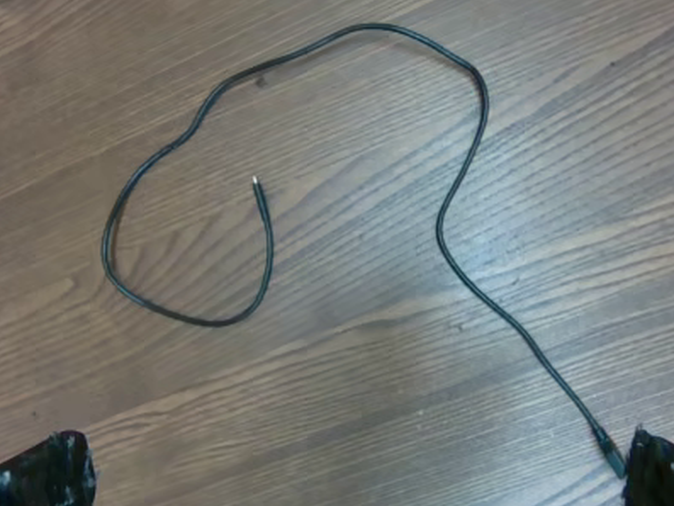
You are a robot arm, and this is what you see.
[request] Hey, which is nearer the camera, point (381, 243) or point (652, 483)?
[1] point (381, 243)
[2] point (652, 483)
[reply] 2
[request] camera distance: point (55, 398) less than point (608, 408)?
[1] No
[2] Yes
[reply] 1
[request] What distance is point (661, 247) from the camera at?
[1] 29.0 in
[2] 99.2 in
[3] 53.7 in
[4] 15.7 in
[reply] 4
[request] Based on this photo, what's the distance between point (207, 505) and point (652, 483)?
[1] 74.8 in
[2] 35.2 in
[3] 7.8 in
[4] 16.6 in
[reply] 4
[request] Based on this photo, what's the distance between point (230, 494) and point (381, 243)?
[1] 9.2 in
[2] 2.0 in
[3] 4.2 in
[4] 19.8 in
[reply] 1
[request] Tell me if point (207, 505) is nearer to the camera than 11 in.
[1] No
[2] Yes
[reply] 1
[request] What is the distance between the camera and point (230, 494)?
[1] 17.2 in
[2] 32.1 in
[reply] 1
